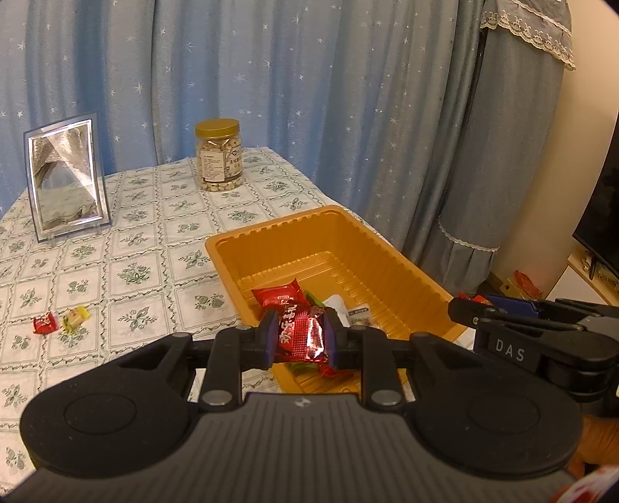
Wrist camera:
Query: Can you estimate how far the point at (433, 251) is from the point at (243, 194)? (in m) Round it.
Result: 1.12
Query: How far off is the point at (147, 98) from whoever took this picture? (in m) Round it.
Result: 0.61
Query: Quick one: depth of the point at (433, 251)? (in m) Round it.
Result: 1.36
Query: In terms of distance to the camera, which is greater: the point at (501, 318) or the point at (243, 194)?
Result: point at (243, 194)
